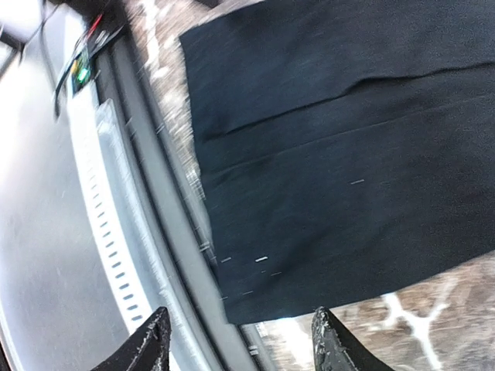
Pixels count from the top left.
With 310 millimetres more along my pointing direction, would I still be short of the black cloth at (343, 114)? no
If the jaws kept going straight ahead, would they pass within 45 millimetres of the black cloth at (343, 114)? no
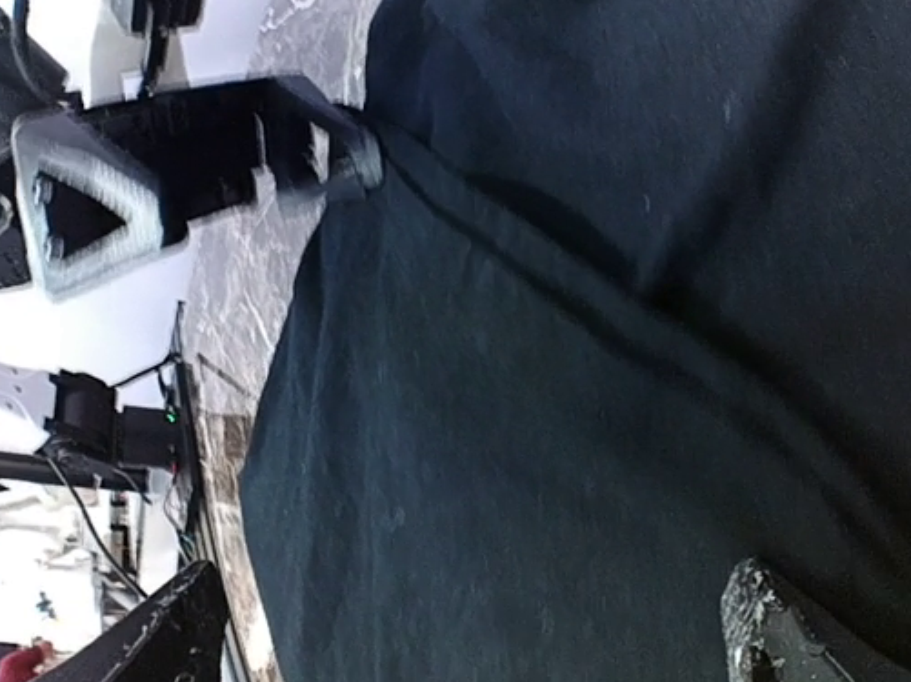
With 70 millimetres more along my pointing direction, would I still be short of the black cloth at (697, 293)? no
